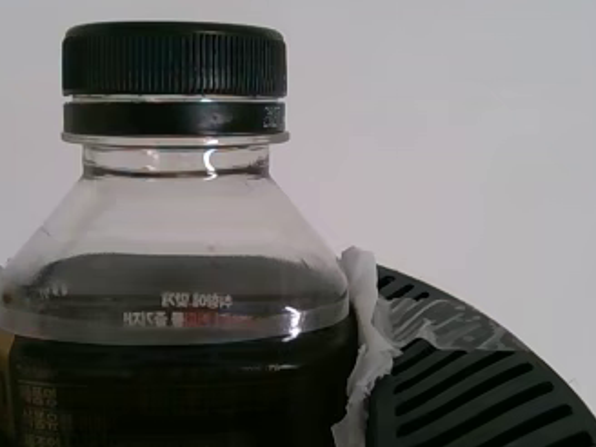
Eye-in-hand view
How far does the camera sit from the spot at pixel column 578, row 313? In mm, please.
882
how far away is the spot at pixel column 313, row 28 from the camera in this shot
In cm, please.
52.6
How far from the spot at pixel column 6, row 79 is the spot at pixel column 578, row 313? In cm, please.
69.8
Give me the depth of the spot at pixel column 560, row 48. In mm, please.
571
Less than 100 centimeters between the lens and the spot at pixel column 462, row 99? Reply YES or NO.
YES.
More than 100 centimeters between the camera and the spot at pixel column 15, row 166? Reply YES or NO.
NO.
